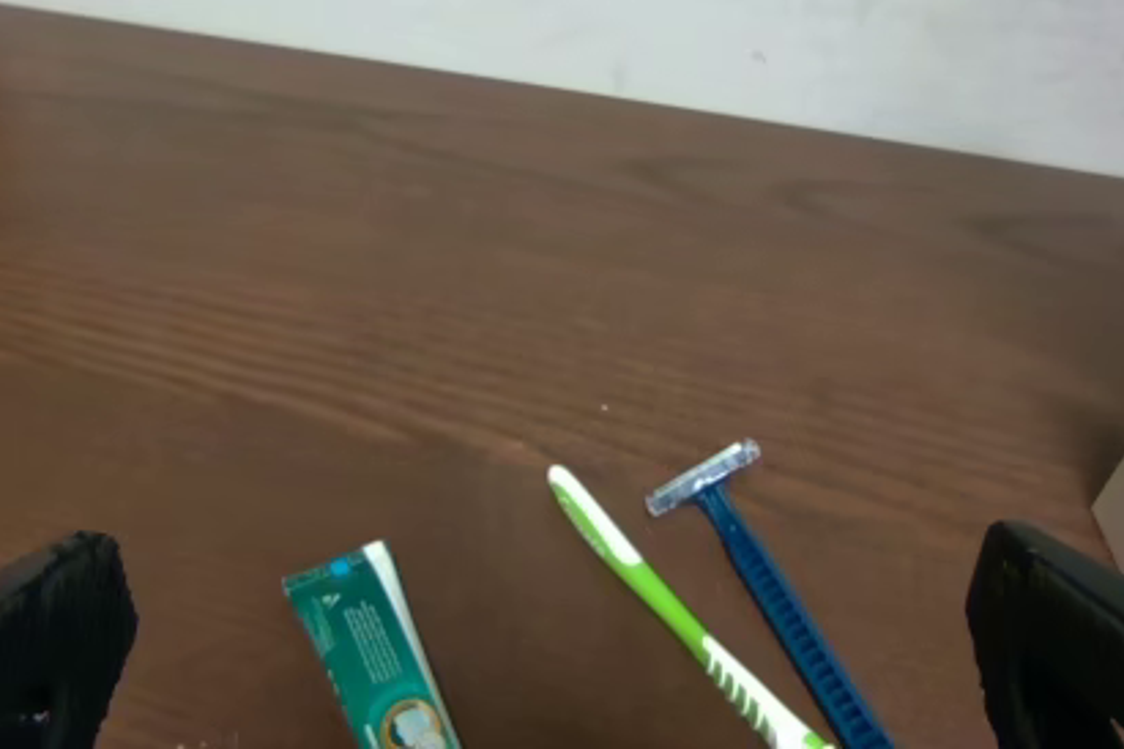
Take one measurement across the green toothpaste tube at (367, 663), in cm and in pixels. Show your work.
True size: about 2.6 cm
Edge pixels: (332, 678), (421, 642)
Apparent size = sqrt((421 - 332)^2 + (678 - 642)^2) = 96 px
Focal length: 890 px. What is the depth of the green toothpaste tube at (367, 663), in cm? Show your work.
Depth = focal length * true size / apparent size = 890 * 2.6 / 96 = 24.1 cm
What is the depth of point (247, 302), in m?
0.40
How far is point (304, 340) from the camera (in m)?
0.38
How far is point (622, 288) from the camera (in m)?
0.43
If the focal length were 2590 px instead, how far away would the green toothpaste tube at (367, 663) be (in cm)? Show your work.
Depth = focal length * true size / apparent size = 2590 * 2.6 / 96 = 70.1 cm
